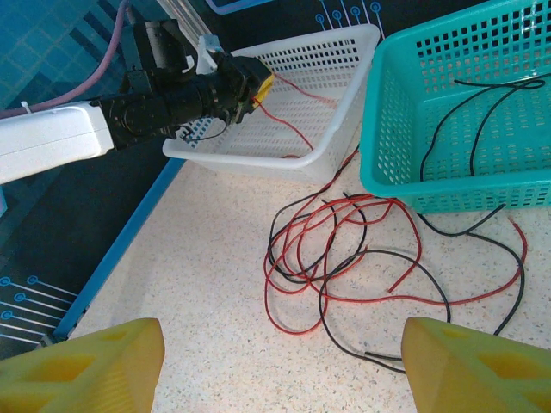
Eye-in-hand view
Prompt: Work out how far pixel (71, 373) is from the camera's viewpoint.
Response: 2.9 inches

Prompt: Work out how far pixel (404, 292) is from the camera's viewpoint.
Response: 14.8 inches

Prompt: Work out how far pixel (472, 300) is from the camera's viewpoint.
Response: 13.3 inches

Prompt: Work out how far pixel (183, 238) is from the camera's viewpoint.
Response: 24.4 inches

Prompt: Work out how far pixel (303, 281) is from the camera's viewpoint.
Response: 17.4 inches

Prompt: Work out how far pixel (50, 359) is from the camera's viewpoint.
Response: 2.8 inches

